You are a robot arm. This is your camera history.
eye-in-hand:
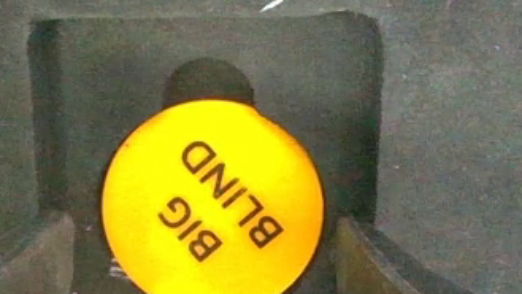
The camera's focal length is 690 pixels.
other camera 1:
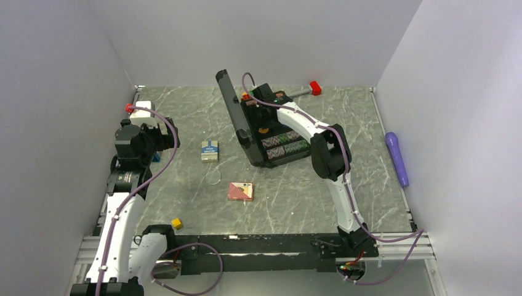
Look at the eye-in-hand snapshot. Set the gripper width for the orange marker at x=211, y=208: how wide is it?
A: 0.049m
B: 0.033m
A: 0.049m
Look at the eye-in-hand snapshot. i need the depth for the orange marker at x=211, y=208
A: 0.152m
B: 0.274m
A: 0.152m
